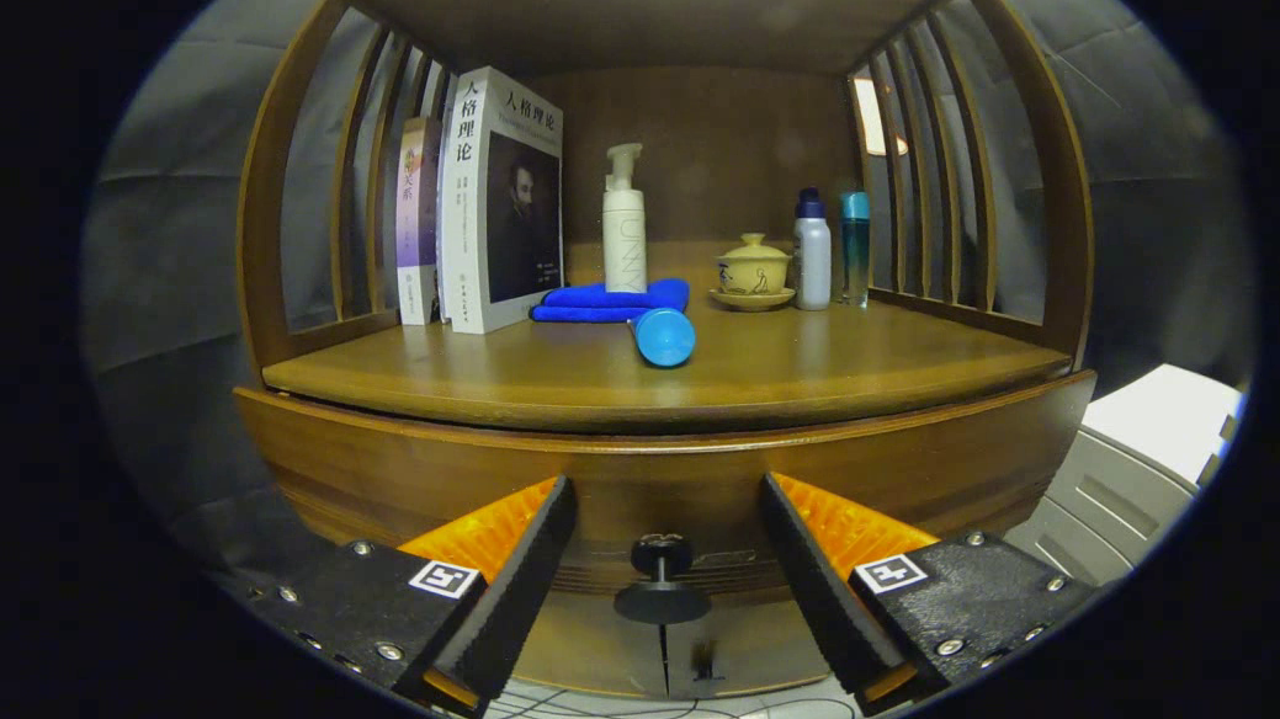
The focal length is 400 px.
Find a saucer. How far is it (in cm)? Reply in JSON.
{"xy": [753, 303], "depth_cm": 38.0}
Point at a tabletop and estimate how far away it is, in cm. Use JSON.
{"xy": [798, 369], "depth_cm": 20.6}
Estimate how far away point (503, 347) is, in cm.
26.4
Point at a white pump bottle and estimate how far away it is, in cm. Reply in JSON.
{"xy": [625, 219], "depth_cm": 38.7}
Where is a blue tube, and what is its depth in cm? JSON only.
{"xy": [663, 335], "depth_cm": 22.1}
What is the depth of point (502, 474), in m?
0.139
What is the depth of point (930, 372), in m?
0.181
